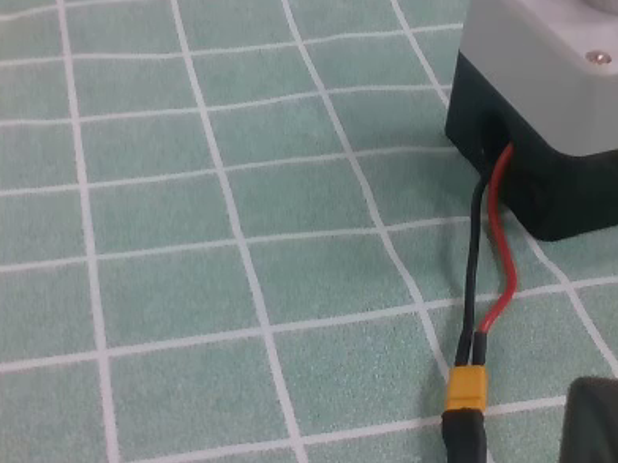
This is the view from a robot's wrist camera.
(1) What's farther from the viewpoint: the yellow connector near <468, 389> or pixel <206, 157>?
Solution: pixel <206, 157>
(2) Not the pixel distance, the real one: how far is pixel <451, 357> from pixel <528, 141> in millimetres?
Solution: ~78 millimeters
(3) So how far away from us is pixel <558, 135> in this picture in millimetres?
Solution: ~296 millimeters
(4) I want to know how far pixel <528, 141> is from the camera. I need it in millimetres.
Solution: ~309 millimeters
(5) Estimate the distance that separates the yellow connector near <468, 389> and pixel <185, 304>. I need it in millimetres.
Solution: ~87 millimeters
(6) how far away is pixel <30, 451> from the camera in this shot
I need it in millimetres.
Solution: ~247 millimeters
(7) is the camera less than 600 millimeters away from pixel <602, 43>
Solution: yes
(8) Camera-to-pixel <185, 304> range in millimetres?
Solution: ~289 millimeters
